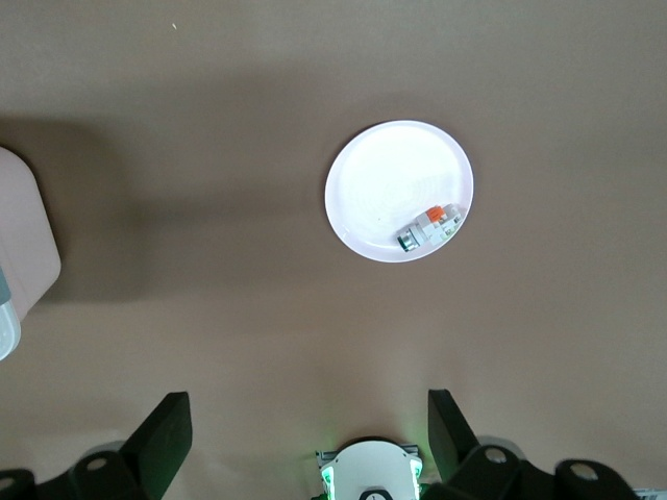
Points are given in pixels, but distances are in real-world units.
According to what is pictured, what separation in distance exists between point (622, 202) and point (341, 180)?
375 mm

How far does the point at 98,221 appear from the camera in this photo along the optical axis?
52.1cm

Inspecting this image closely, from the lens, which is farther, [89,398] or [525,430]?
[525,430]

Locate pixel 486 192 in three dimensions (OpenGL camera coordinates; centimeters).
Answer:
(19.4, 7.7, -51.8)

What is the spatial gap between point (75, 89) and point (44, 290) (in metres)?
0.25

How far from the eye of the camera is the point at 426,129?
0.47 metres

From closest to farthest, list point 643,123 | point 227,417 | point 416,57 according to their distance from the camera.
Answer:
point 416,57
point 643,123
point 227,417

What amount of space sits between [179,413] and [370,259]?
0.43 meters

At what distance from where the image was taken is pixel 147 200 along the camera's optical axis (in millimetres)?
510

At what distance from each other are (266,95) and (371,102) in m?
0.12

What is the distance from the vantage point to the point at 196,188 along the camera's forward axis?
505mm

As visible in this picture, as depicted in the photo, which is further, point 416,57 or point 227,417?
point 227,417

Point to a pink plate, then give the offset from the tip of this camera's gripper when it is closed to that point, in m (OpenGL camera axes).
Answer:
[379, 177], offset (0.066, 0.152, -0.338)

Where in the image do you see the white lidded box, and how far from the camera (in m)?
[21,241], 0.442 m

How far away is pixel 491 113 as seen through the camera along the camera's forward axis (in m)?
0.47

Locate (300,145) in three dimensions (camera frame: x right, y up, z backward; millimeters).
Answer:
(-42, 128, -486)

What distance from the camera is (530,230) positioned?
0.55 metres

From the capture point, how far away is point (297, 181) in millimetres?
506

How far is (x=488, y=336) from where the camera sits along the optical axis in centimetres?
62.5
